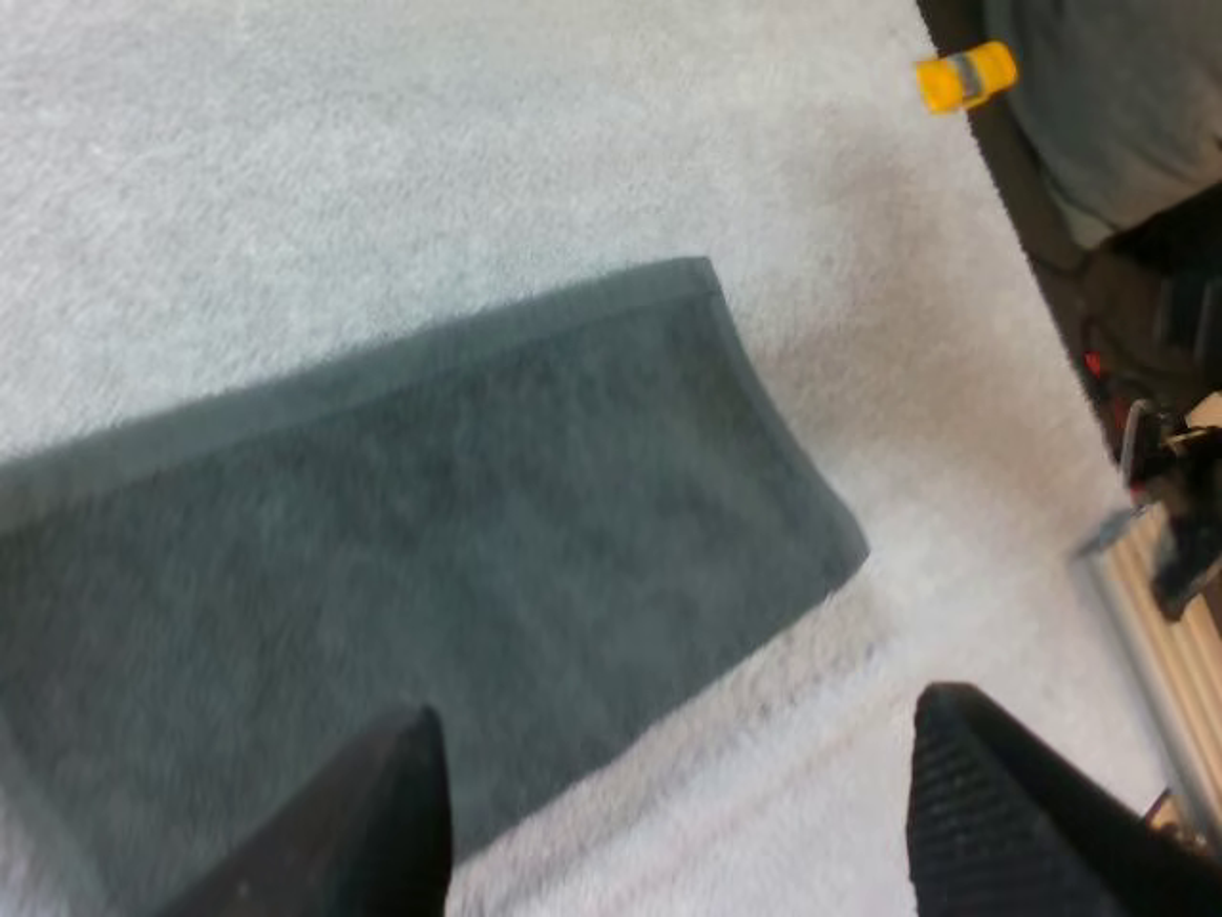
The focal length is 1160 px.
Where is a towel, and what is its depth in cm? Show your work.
Location: (422, 554)
Edges: (338, 362), (490, 841)
Size in the image = √((490 - 338)² + (841 - 362)²) = 503 px
Real size ≈ 14.2 cm
Distance = focal length × real size / size in the image = 1160 × 14.2 / 503 = 32.7 cm
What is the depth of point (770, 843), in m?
0.397
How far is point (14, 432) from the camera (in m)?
0.273
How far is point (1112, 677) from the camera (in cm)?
57.1
